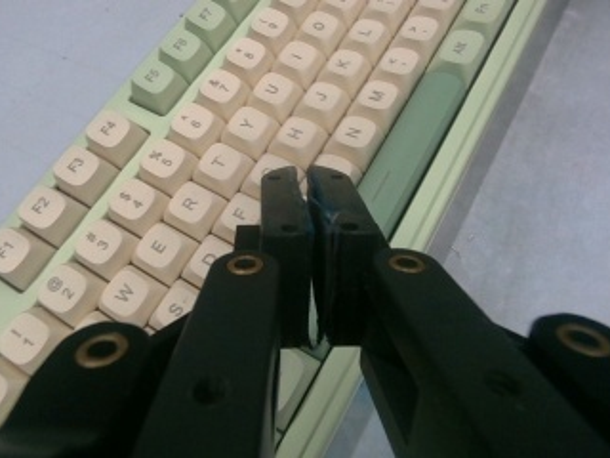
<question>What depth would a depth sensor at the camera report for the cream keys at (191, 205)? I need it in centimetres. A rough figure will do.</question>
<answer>15</answer>
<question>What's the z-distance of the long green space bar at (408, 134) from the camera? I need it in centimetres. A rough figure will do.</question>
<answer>15</answer>
